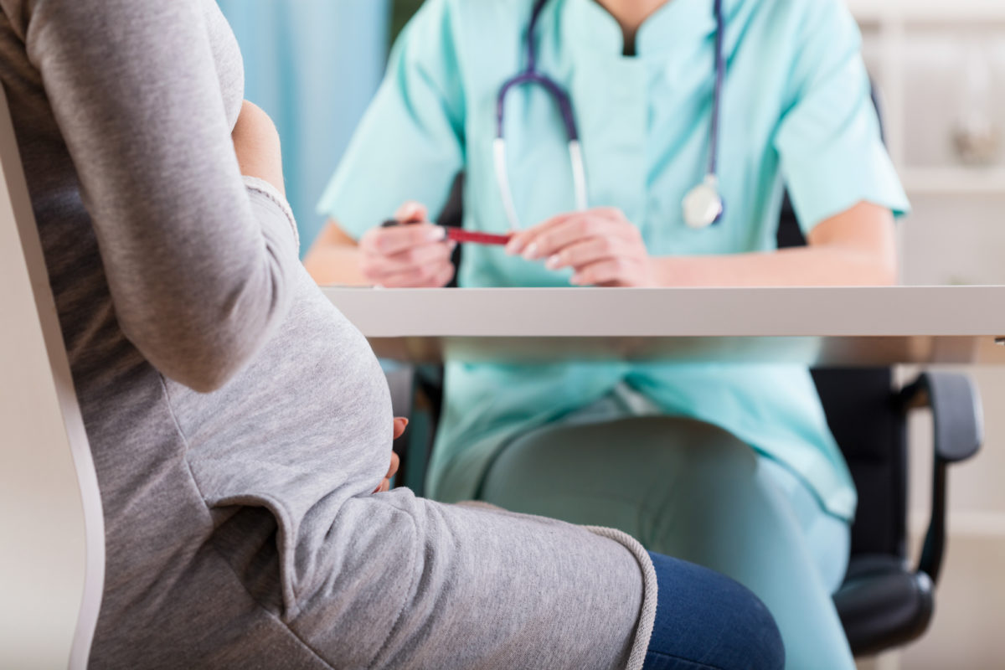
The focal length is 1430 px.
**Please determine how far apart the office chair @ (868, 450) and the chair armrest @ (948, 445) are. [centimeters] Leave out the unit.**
17.6

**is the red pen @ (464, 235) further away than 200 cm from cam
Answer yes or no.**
No

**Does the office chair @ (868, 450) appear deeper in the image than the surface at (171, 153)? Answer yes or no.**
Yes

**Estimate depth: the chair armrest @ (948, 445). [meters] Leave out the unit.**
1.367

